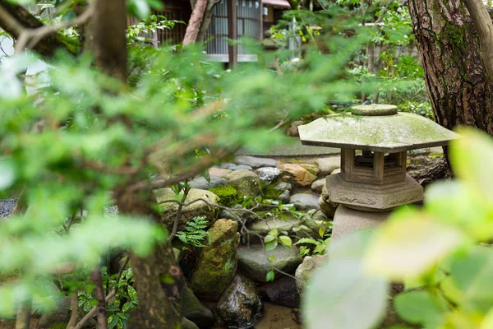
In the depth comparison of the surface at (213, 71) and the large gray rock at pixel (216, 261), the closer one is the surface at (213, 71).
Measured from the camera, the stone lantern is 8 feet away.
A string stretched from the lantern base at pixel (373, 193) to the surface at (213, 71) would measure 4 feet.
